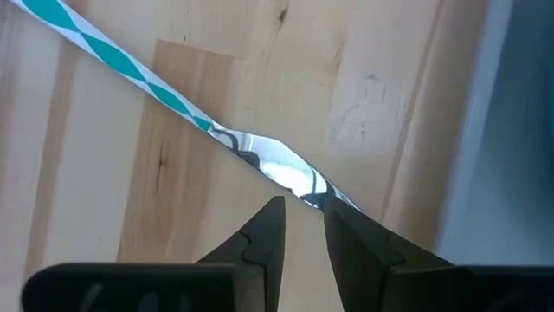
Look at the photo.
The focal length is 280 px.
Prompt: gripper-frame offset to the knife located at [269, 165]? Measure in centimeters. Roughly is fine.
Response: Left by 2 centimetres, up by 0 centimetres, forward by 4 centimetres.

